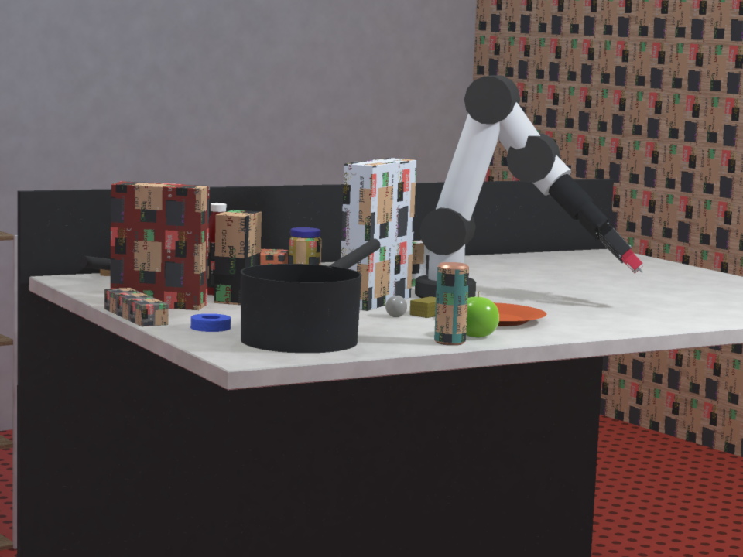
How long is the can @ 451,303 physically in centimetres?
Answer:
14 cm
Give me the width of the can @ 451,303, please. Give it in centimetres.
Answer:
5 cm
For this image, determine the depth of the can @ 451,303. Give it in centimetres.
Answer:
264 cm
